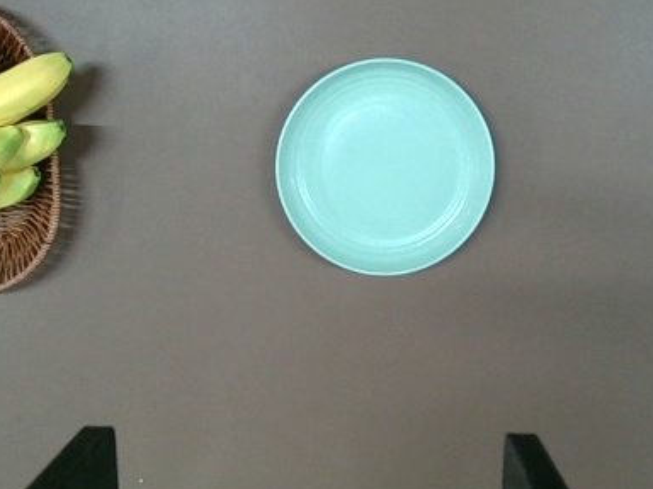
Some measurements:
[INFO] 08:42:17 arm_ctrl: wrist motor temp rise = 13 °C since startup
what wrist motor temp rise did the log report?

The log reported a rise of 13 °C since startup.

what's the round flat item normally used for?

serving food

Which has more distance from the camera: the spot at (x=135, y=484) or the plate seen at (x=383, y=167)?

The spot at (x=135, y=484).

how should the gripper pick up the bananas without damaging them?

Use a light grip and lift them slowly so they don't bruise.

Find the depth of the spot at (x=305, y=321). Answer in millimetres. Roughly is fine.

662 mm.

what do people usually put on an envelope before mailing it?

a postage stamp

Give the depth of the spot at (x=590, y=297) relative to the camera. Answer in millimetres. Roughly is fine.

632 mm.

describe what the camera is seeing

A light turquoise plate sits on a grey-brown surface, with a wicker basket of bananas at the left edge and two dark gripper fingertips at the bottom.

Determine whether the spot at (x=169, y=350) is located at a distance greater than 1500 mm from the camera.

No.

